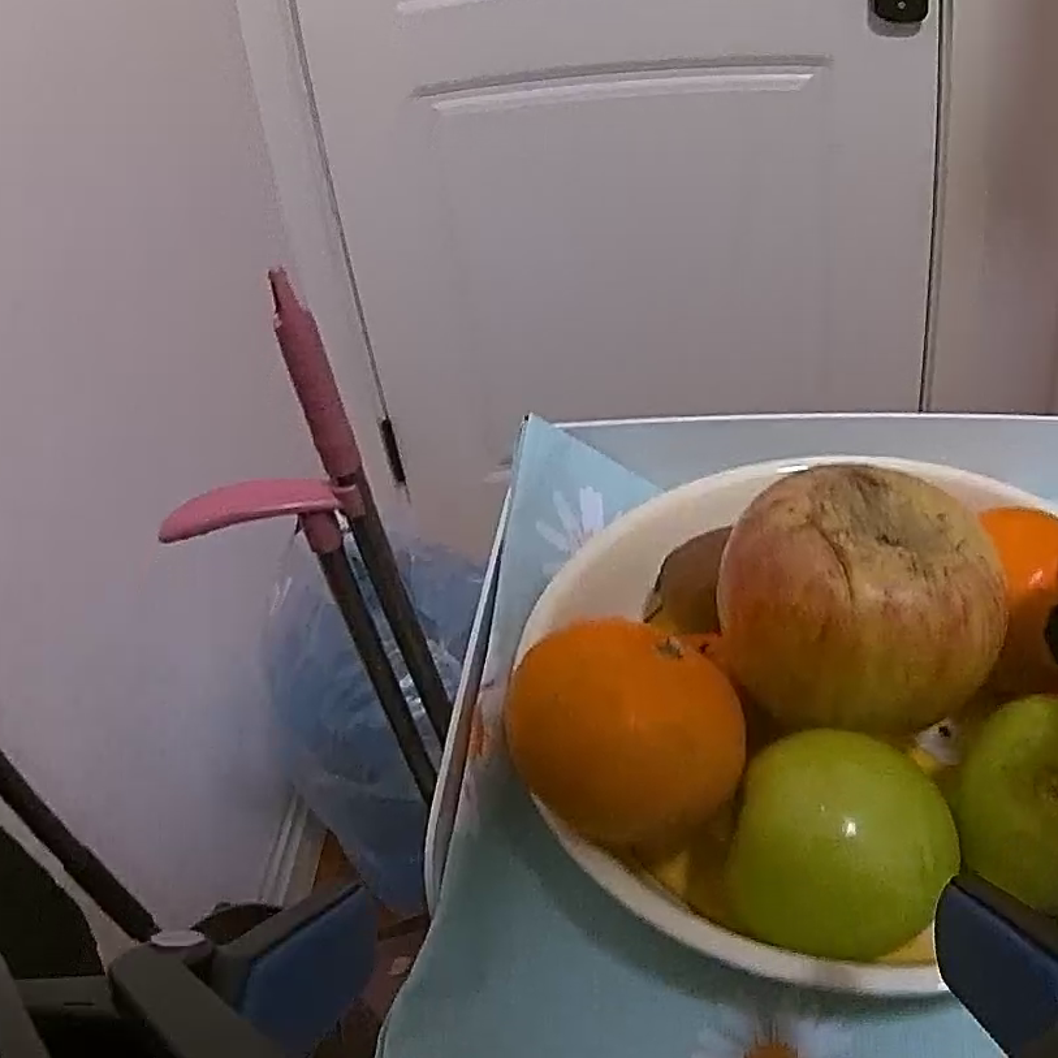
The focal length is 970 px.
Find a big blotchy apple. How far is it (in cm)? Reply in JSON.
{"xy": [860, 596], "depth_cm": 20.8}
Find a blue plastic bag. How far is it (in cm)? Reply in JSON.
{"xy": [342, 708], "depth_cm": 88.1}
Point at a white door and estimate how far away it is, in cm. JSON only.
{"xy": [614, 95], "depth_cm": 99.6}
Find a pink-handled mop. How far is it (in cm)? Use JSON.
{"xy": [325, 407], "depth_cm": 44.7}
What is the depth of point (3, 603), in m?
0.623
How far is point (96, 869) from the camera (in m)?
0.430
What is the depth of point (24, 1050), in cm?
6.9
